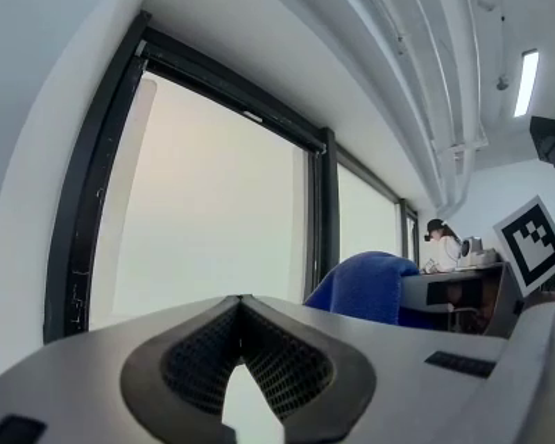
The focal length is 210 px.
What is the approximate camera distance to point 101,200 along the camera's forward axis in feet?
1.106

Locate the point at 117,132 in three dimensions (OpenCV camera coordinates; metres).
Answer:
(-0.345, -0.190, 0.346)

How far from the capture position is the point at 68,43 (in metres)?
0.095

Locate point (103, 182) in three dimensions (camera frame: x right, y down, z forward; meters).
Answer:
(-0.348, -0.072, 0.328)

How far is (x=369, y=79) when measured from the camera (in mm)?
814

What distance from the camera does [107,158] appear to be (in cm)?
33.2

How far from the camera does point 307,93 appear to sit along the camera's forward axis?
0.750m

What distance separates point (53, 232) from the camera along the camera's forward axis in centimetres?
23.9

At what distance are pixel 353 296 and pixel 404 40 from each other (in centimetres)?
101.6

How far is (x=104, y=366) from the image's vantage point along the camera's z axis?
0.043m

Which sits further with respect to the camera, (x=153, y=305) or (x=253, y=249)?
(x=253, y=249)

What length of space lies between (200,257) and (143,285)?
0.177 m

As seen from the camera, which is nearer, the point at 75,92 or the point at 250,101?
the point at 75,92

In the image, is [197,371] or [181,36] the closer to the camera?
[197,371]

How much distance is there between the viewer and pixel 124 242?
42.5 cm

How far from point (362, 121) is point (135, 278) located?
1.097 meters

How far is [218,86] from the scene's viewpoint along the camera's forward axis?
21.03 inches

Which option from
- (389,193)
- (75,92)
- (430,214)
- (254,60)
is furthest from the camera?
(430,214)

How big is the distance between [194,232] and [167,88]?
46.1 centimetres

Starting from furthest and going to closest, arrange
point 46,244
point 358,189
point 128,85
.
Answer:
point 358,189 > point 128,85 > point 46,244

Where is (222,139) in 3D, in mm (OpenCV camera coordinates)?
(-182, -282, 660)

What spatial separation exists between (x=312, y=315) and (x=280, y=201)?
2.536ft

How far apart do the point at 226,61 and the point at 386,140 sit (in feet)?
3.092
